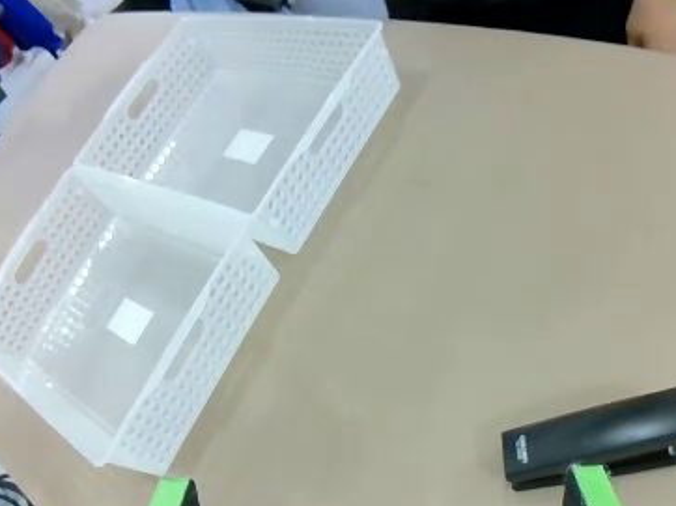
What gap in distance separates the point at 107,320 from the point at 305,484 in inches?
11.47

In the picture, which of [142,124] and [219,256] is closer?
[219,256]

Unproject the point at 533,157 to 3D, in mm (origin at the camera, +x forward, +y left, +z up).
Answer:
(510, -151, 75)

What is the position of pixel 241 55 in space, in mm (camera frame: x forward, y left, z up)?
(725, 107, 219)

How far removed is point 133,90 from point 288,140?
7.84 inches

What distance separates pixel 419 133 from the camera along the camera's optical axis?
1.895 ft

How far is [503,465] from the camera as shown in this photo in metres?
0.400

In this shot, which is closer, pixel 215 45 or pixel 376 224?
pixel 376 224

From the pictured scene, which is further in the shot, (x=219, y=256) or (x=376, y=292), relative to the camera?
(x=219, y=256)

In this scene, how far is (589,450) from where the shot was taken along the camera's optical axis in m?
0.342

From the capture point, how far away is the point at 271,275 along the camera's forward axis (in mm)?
553

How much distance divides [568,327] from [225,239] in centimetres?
29.2

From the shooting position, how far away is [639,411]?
0.334m

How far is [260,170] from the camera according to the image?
25.35 inches

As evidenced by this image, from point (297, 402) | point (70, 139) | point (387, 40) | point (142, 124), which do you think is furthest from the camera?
point (70, 139)

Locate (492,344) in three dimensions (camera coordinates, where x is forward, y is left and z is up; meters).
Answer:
(0.447, -0.104, -0.061)

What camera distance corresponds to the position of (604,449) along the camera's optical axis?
338mm

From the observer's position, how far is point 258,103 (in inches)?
27.70

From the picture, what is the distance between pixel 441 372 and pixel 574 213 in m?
0.149

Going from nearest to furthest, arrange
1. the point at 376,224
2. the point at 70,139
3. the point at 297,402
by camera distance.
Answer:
the point at 297,402 < the point at 376,224 < the point at 70,139

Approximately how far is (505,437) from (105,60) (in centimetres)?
82.8

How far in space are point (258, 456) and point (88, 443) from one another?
0.442ft

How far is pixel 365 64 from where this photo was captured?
1.835 ft
